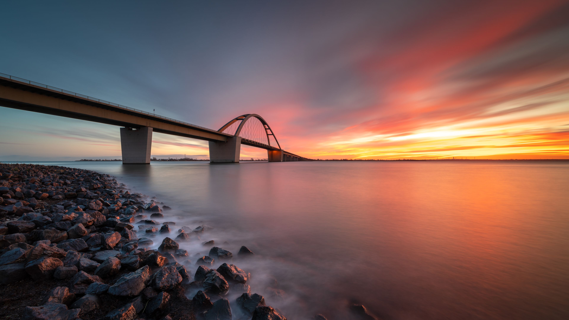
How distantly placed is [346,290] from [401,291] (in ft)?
2.23

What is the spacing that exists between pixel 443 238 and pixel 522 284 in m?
1.63

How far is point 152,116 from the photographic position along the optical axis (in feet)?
107

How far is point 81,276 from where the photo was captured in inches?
78.7

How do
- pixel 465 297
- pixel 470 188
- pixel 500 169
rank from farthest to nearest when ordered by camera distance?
pixel 500 169, pixel 470 188, pixel 465 297

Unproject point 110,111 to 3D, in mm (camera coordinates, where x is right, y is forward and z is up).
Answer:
(-25528, 27703, 7146)

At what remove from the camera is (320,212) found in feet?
20.4

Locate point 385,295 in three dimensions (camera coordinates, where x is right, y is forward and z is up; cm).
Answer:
(121, 226, -162)

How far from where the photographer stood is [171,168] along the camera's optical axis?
35656 millimetres

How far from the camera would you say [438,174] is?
28.0 metres

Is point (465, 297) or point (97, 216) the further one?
point (97, 216)

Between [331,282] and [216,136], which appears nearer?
[331,282]

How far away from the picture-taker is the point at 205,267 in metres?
2.49

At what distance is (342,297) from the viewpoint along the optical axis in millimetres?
2193

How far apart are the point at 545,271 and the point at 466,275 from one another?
1.35 meters

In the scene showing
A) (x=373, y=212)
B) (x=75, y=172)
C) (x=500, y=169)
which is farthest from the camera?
(x=500, y=169)

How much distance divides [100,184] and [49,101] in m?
24.8

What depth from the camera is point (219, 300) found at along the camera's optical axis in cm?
191

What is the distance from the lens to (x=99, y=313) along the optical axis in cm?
170

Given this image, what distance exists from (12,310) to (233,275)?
1878 millimetres

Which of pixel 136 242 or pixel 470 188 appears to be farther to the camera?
pixel 470 188

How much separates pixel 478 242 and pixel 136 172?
90.7 feet

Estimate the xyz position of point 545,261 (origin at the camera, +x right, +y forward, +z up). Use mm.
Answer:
(4409, 3193, -1716)
